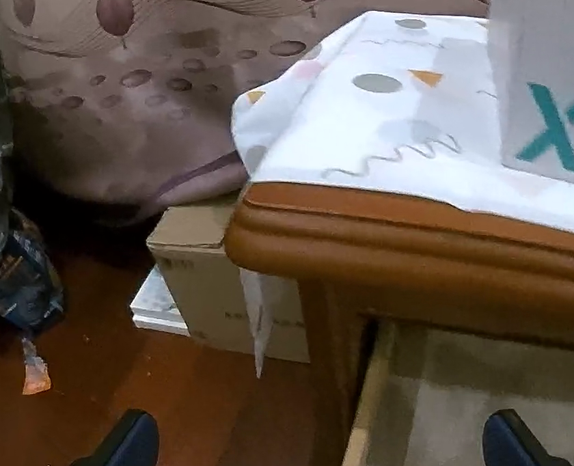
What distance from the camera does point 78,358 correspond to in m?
0.719

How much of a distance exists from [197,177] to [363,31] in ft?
1.156

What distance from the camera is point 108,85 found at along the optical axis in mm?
590

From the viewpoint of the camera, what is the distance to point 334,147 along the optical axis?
19.2cm

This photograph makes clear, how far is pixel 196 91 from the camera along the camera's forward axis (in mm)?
583

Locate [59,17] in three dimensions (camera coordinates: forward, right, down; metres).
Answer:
(0.508, -0.343, -0.335)

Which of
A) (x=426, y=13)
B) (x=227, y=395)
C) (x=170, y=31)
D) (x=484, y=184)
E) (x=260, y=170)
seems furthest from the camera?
(x=227, y=395)

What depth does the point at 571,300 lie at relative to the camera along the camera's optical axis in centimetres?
13.1

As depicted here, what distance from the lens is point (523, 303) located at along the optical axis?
0.139m

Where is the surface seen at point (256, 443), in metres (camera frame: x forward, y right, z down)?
(0.560, -0.049, 0.304)

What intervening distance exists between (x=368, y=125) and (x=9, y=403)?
83.2 centimetres

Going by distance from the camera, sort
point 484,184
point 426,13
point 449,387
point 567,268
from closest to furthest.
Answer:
point 567,268 → point 484,184 → point 449,387 → point 426,13

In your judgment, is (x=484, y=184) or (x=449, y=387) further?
(x=449, y=387)

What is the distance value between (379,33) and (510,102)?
0.223 m

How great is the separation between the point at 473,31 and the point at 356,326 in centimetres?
31.4

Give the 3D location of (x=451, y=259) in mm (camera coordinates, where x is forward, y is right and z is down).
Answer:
(146, 60, 9)

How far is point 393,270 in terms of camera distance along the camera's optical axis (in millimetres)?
154

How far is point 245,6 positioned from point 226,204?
0.917 feet

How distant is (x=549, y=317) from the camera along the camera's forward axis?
0.138 m

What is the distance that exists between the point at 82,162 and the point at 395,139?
67.3 centimetres

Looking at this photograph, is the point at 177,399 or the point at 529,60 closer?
the point at 529,60

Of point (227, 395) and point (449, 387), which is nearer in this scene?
point (449, 387)

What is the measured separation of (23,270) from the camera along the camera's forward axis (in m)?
0.705
